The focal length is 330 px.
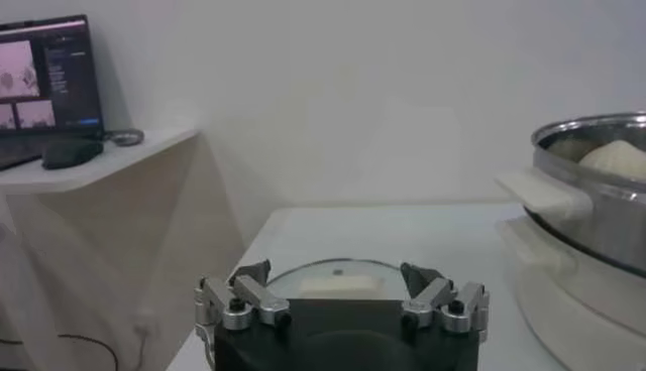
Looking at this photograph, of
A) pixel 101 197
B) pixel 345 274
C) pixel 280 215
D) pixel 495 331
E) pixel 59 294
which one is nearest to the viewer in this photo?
pixel 495 331

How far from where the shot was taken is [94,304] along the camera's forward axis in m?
1.01

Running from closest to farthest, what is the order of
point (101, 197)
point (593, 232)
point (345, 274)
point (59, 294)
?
point (593, 232) < point (345, 274) < point (101, 197) < point (59, 294)

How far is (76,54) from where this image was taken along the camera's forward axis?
27.96 inches

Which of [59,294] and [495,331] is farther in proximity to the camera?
[59,294]

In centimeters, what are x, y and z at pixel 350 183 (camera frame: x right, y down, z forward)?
(5.8, -0.7, 74.3)

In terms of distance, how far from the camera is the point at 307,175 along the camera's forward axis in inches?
29.65

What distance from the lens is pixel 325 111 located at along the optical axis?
27.48 inches

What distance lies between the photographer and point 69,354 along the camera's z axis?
1.10 m

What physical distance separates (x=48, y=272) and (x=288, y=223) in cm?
83.7

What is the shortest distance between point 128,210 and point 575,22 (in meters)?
1.06

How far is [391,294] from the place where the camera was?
1.547 feet

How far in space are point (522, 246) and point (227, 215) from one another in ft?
2.17

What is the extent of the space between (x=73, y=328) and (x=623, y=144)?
1441 millimetres

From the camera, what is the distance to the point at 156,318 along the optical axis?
98.9 cm

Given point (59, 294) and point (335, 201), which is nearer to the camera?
point (335, 201)

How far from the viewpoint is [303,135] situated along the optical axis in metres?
0.72

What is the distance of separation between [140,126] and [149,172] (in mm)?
115

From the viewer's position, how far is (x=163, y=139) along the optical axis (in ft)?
2.13

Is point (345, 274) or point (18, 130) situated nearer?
point (345, 274)

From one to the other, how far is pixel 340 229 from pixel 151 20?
1.927 ft

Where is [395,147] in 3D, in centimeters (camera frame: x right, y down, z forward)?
(14.9, -8.3, 70.0)

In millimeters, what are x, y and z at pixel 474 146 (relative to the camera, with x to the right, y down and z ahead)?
(306, -82, 674)
